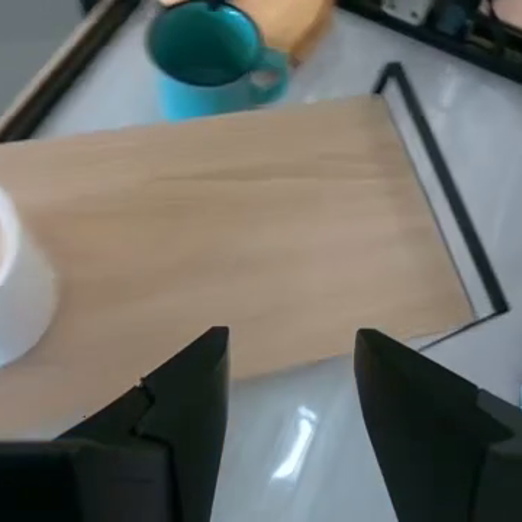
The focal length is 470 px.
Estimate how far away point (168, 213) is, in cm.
32.5
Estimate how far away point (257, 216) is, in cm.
33.2
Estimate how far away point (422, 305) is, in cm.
31.9
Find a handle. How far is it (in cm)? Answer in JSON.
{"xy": [274, 63], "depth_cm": 48.4}
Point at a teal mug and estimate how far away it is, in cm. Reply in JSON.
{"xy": [210, 55], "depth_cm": 51.5}
